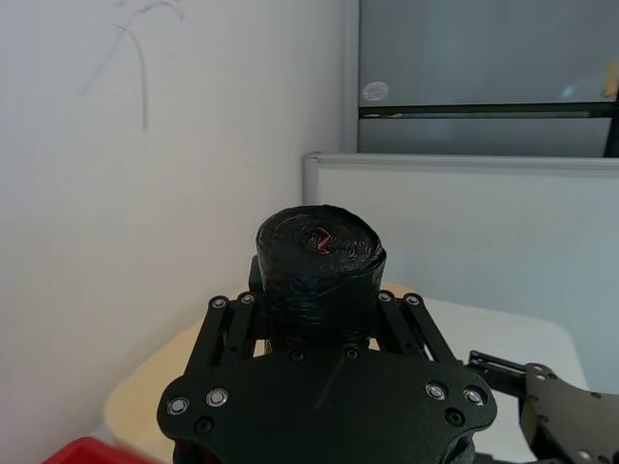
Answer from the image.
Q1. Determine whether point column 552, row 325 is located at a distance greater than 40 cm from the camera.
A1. Yes.

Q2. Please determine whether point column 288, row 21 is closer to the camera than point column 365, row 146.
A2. Yes.

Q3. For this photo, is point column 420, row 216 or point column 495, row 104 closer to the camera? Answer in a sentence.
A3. In the depth comparison of point column 420, row 216 and point column 495, row 104, the closer one is point column 420, row 216.

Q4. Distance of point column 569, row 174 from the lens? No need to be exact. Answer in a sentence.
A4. The camera's distance to point column 569, row 174 comes out to 69 cm.

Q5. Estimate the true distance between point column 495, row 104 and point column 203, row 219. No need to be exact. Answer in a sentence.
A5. The Euclidean distance from point column 495, row 104 to point column 203, row 219 measures 84 cm.

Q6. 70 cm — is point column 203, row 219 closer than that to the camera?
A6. Yes.

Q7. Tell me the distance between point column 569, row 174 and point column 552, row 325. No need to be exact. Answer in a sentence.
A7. The vector from point column 569, row 174 to point column 552, row 325 has a length of 27 cm.

